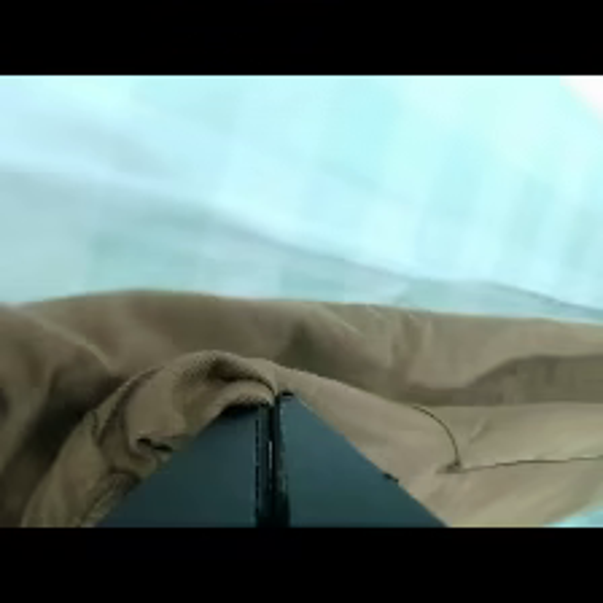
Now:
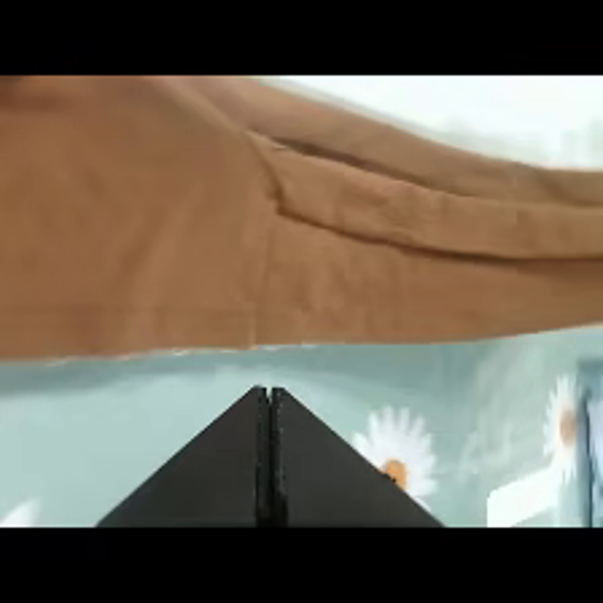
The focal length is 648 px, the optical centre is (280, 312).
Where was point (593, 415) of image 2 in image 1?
out of view
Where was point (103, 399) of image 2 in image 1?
out of view
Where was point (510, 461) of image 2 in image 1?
out of view
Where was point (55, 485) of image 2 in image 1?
out of view
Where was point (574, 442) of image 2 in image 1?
out of view
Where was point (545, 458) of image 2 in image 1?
out of view
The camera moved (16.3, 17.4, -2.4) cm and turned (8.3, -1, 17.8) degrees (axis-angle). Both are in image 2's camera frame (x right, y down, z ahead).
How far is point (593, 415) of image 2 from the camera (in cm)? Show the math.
Match in image 1: out of view, so can't triangulate
Depth ≈ 73.9 cm
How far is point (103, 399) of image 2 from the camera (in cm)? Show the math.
Match in image 1: out of view, so can't triangulate
Depth ≈ 32.8 cm
